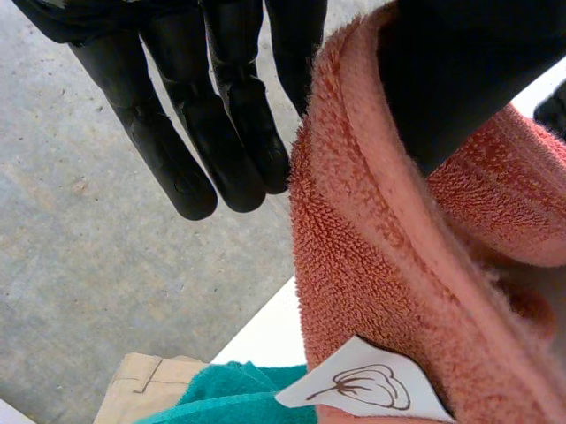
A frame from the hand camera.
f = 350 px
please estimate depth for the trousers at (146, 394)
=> 0.433 meters, roughly.
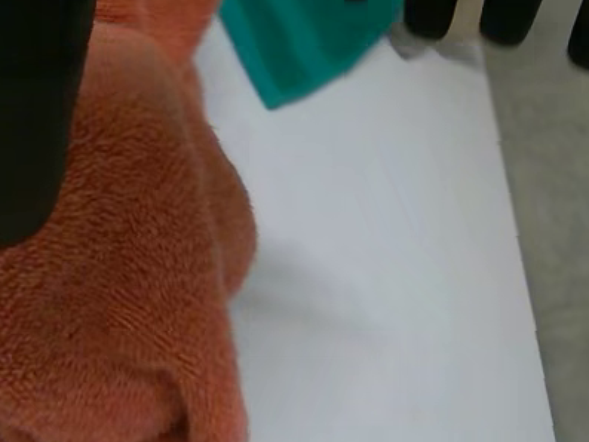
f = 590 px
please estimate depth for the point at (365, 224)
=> 0.440 meters, roughly.
